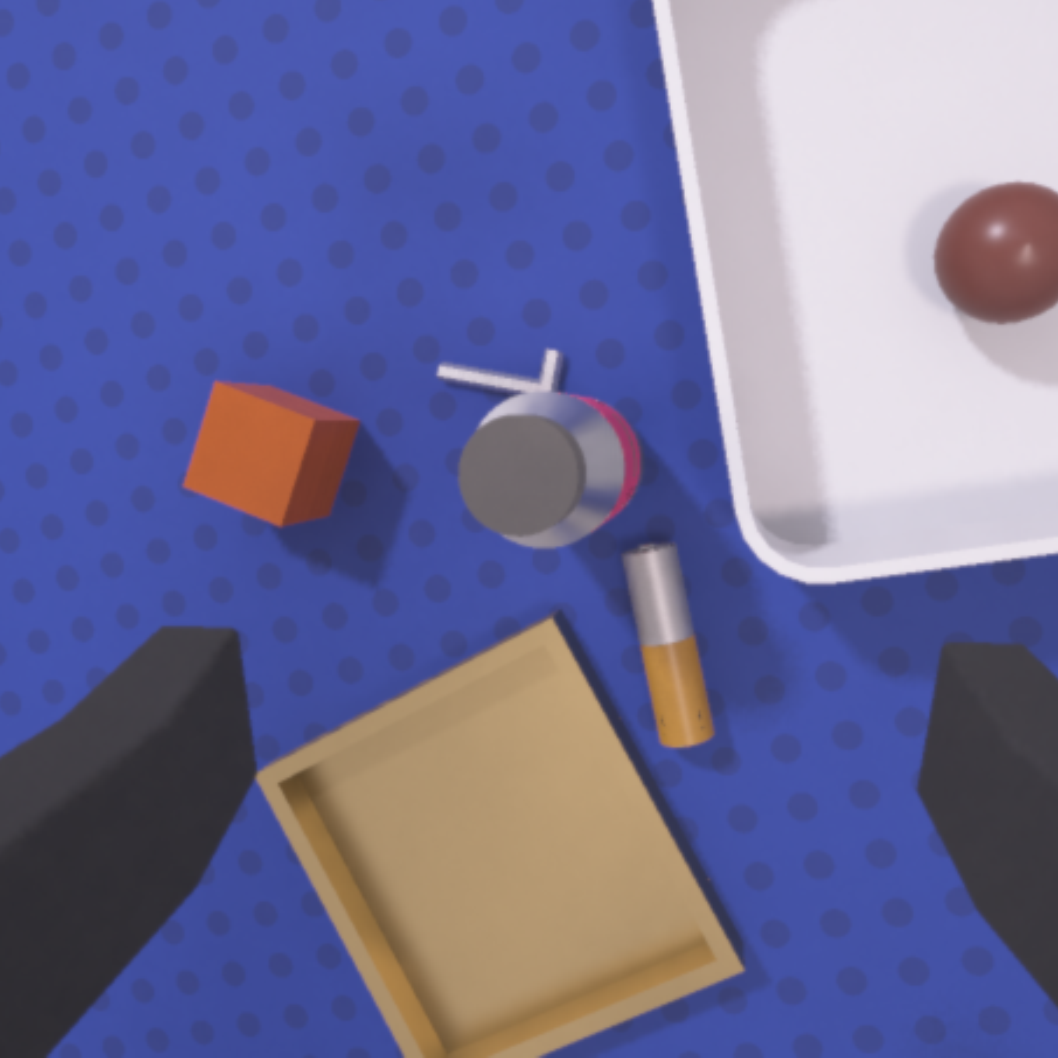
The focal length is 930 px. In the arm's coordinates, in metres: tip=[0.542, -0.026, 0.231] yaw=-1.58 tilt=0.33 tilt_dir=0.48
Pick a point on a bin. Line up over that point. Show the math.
Bin: at (942, 108)
Going straight down, the gripper lands at: (683, 529)
Offset right in the image ≈ 0.077 m
Offset up in the image ≈ 0.134 m
Image right, in the arm's axes = (cos(yaw), sin(yaw)) = (cos(-1.58), sin(-1.58)) = (-0.009, -1.000)
Image up, in the arm's axes = (-sin(yaw), cos(yaw)) = (1.000, -0.009)
Move = offset right × image right + offset up × image up = 0.077 × (-0.009, -1.000) + 0.134 × (1.000, -0.009) = (0.133, -0.078) m
Goal = tip + move = (0.542, -0.026) + (0.133, -0.078) = (0.675, -0.104) m
Distance to move = √(0.133² + (-0.078)²) = 0.154 m
Lined up to begin with (within 0.02 m)? 0.154 ≥ 0.02, so no
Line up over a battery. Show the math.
Battery: at (669, 645)
Going straight down, the gripper lands at: (683, 529)
Offset right in the image ≈ -0.003 m
Offset up in the image ≈ -0.036 m
Image right, in the arm's axes = (cos(yaw), sin(yaw)) = (cos(-1.58), sin(-1.58)) = (-0.009, -1.000)
Image up, in the arm's axes = (-sin(yaw), cos(yaw)) = (1.000, -0.009)
Move = offset right × image right + offset up × image up = -0.003 × (-0.009, -1.000) + (-0.036) × (1.000, -0.009) = (-0.036, 0.003) m
Goal = tip + move = (0.542, -0.026) + (-0.036, 0.003) = (0.506, -0.023) m
Distance to move = √((-0.036)² + 0.003²) = 0.036 m
Lined up to begin with (within 0.02 m)? 0.036 ≥ 0.02, so no
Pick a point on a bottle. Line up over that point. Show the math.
Bottle: at (550, 468)
Going straight down, the gripper lands at: (683, 529)
Offset right in the image ≈ -0.027 m
Offset up in the image ≈ 0.024 m
Image right, in the arm's axes = (cos(yaw), sin(yaw)) = (cos(-1.58), sin(-1.58)) = (-0.009, -1.000)
Image up, in the arm's axes = (-sin(yaw), cos(yaw)) = (1.000, -0.009)
Move = offset right × image right + offset up × image up = -0.027 × (-0.009, -1.000) + 0.024 × (1.000, -0.009) = (0.024, 0.027) m
Goal = tip + move = (0.542, -0.026) + (0.024, 0.027) = (0.566, 0.001) m
Distance to move = √(0.024² + 0.027²) = 0.036 m
Lined up to begin with (within 0.02 m)? 0.036 ≥ 0.02, so no
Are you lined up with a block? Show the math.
Block: at (269, 454)
Going straight down, the gripper lands at: (683, 529)
Offset right in the image ≈ -0.132 m
Offset up in the image ≈ 0.024 m
Image right, in the arm's axes = (cos(yaw), sin(yaw)) = (cos(-1.58), sin(-1.58)) = (-0.009, -1.000)
Image up, in the arm's axes = (-sin(yaw), cos(yaw)) = (1.000, -0.009)
Move = offset right × image right + offset up × image up = -0.132 × (-0.009, -1.000) + 0.024 × (1.000, -0.009) = (0.025, 0.132) m
Goal = tip + move = (0.542, -0.026) + (0.025, 0.132) = (0.567, 0.106) m
Distance to move = √(0.025² + 0.132²) = 0.134 m
Lined up (within 0.02 m)? 0.134 ≥ 0.02, so no
